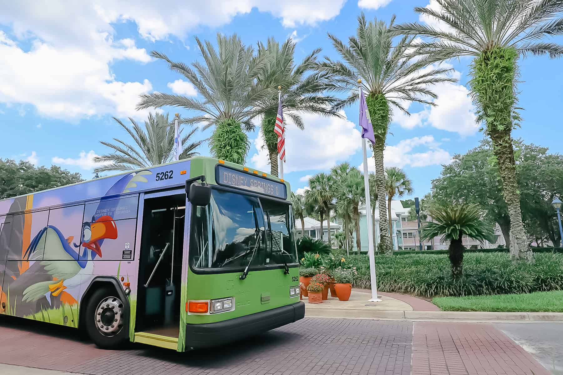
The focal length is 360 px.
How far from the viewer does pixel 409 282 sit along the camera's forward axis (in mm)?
12211

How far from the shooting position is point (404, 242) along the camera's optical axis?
7681 centimetres

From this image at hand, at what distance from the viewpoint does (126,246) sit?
596 centimetres

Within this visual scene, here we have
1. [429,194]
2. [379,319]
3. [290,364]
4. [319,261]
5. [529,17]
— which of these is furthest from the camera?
[429,194]

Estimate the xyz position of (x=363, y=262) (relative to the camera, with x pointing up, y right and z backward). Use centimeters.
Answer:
(-335, 370, -1623)

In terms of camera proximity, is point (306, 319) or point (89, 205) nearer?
point (89, 205)

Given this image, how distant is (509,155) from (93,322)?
1487 cm

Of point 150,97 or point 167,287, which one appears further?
point 150,97

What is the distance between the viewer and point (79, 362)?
219 inches

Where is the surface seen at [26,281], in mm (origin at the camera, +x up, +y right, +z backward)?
(-2022, -5488, -7785)

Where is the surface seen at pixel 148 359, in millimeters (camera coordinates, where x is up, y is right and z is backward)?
(-2678, -2065, -5629)

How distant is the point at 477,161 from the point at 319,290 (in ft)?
97.3

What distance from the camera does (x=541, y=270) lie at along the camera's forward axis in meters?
11.6

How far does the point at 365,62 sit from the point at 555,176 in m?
22.6

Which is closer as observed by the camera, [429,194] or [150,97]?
[150,97]

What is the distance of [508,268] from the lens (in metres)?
12.0

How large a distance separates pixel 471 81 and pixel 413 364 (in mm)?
13295

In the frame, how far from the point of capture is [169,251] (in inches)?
249

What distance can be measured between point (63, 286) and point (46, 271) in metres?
0.77

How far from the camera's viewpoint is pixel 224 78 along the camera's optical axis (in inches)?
675

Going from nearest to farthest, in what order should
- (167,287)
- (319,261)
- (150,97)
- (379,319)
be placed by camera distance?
1. (167,287)
2. (379,319)
3. (319,261)
4. (150,97)

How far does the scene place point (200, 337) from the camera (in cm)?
482

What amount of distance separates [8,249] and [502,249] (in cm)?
3543
